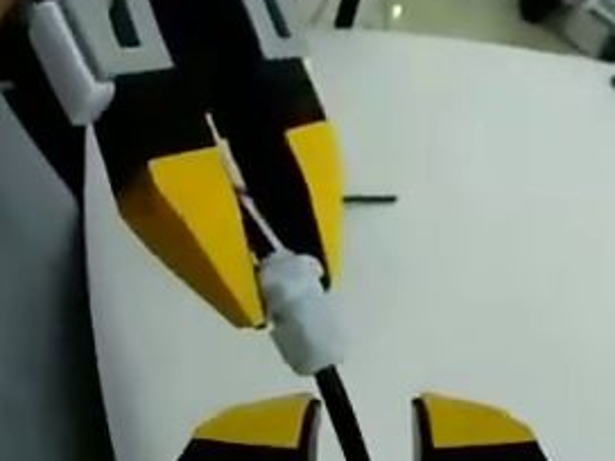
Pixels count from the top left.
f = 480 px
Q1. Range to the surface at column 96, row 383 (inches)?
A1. ~10.8 inches

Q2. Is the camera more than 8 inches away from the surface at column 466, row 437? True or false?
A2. false

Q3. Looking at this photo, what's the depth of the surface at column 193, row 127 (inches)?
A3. ~4.4 inches

